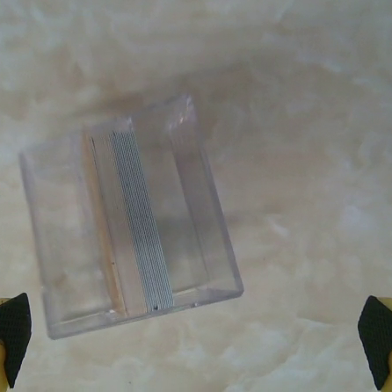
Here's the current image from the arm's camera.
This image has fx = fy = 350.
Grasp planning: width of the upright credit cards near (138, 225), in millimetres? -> 12 millimetres.
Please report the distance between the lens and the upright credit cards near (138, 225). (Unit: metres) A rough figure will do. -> 0.16 metres.
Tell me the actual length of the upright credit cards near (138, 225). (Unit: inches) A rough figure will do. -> 3 inches.
